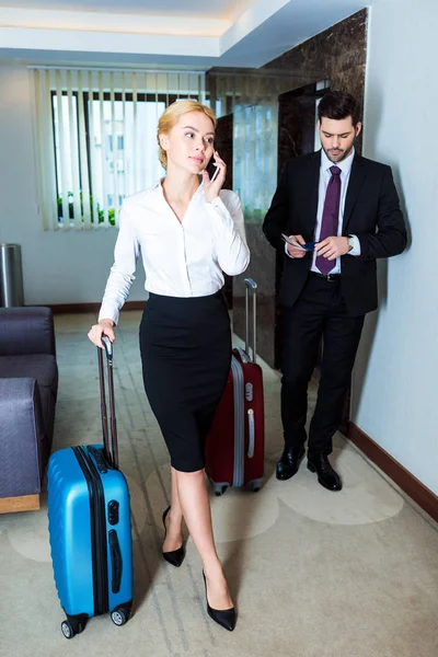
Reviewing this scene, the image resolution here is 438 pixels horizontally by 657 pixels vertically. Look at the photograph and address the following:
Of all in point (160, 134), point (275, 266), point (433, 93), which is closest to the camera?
point (160, 134)

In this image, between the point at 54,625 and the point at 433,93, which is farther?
the point at 433,93

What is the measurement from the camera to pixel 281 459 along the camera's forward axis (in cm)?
319

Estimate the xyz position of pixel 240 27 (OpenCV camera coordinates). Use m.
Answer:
(0.14, -1.93, 4.21)

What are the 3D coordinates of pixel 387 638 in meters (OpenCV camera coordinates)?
(0.53, 0.97, 2.05)

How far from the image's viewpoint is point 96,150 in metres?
6.55

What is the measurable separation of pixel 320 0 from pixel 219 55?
1.88 metres

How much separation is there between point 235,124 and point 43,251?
256cm

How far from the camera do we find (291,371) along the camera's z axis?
306cm

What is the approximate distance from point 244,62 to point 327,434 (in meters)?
3.21

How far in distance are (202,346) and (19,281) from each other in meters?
4.56

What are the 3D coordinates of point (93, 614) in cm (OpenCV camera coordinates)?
(-40, 91, 207)

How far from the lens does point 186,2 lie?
15.0ft

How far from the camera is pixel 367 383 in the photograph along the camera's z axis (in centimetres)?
341

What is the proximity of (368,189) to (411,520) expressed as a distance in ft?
4.65

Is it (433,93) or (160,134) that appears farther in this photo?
(433,93)

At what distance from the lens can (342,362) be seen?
301 cm

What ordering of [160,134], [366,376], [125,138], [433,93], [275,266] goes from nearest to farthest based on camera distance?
[160,134] < [433,93] < [366,376] < [275,266] < [125,138]

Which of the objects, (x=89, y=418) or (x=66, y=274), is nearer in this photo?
(x=89, y=418)

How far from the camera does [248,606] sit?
7.23 ft

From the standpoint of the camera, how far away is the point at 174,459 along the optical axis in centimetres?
209

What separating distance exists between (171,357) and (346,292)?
1.07 metres

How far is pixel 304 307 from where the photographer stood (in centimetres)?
295
